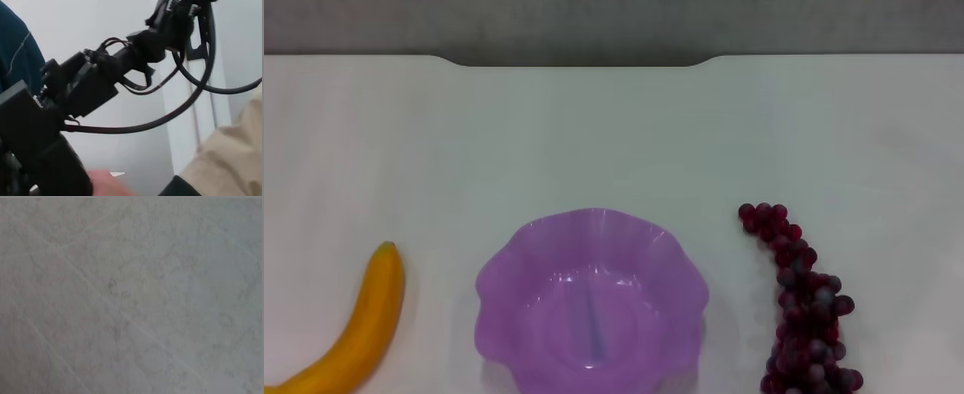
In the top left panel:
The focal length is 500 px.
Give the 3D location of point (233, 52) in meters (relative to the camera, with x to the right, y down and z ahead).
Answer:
(0.263, -0.117, 1.313)

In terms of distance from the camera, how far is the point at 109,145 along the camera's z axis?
1.679 m

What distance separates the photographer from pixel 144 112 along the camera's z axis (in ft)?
5.190

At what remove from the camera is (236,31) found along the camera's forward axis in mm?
1311

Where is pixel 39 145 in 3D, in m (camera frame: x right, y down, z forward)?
(-0.086, 0.045, 0.468)

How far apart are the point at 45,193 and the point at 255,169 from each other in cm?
19.4

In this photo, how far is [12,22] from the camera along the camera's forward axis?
3.672ft

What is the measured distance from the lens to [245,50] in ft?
4.259

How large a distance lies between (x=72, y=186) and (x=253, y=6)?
0.945 m

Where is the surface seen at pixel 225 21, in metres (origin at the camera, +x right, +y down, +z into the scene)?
(0.245, -0.200, 1.325)

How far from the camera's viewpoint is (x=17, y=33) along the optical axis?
3.679 ft

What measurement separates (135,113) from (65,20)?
42.3 centimetres

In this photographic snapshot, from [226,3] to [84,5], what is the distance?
0.548 m

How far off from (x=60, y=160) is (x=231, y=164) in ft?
0.517

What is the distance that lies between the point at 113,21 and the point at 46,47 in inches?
11.91

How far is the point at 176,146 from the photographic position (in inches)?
44.39

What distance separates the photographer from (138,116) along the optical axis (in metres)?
1.593

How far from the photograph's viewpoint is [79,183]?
477 millimetres
